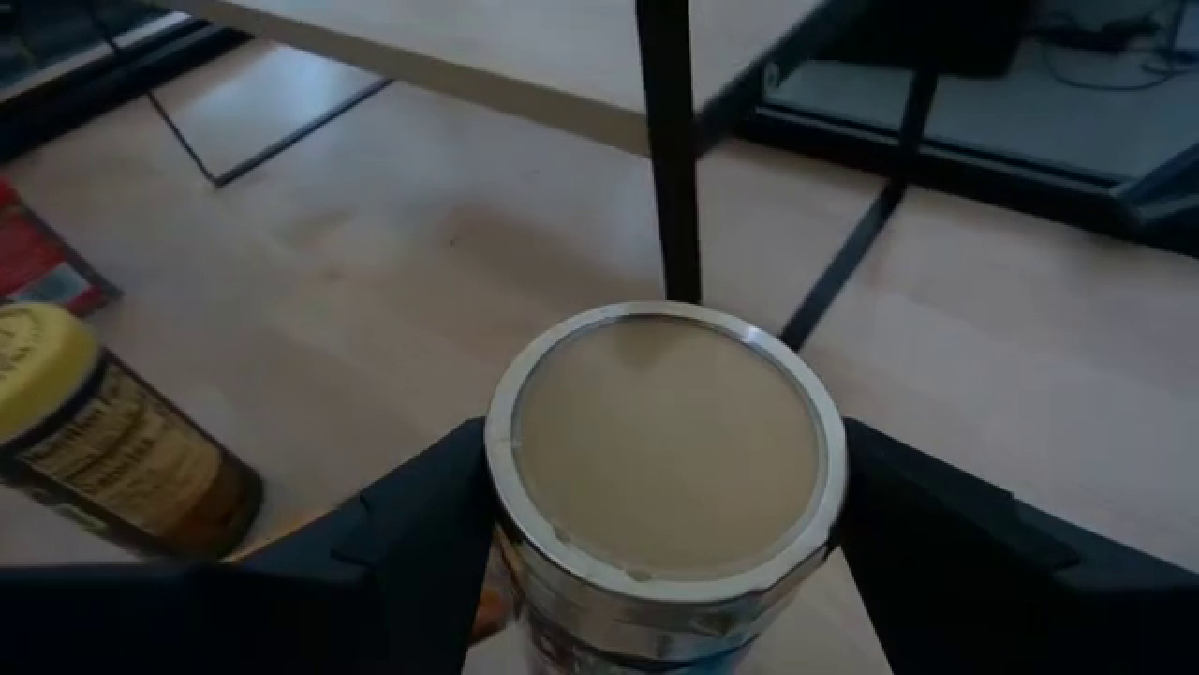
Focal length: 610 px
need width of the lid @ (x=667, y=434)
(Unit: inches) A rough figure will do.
approx. 2 inches
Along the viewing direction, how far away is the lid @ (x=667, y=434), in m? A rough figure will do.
approx. 0.10 metres
